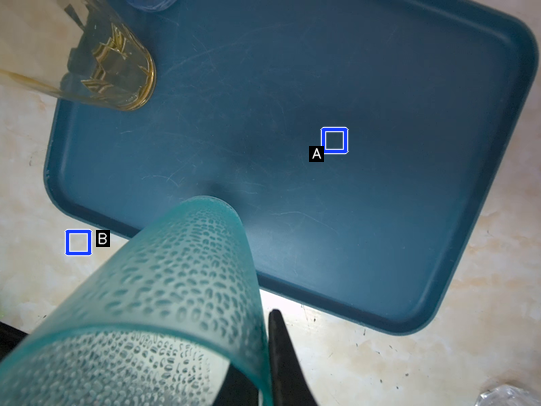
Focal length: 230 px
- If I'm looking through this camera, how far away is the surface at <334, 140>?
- Around 20.3 cm.
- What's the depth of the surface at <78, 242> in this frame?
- Around 22.5 cm.
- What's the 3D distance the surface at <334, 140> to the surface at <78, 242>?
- Around 26.6 cm.
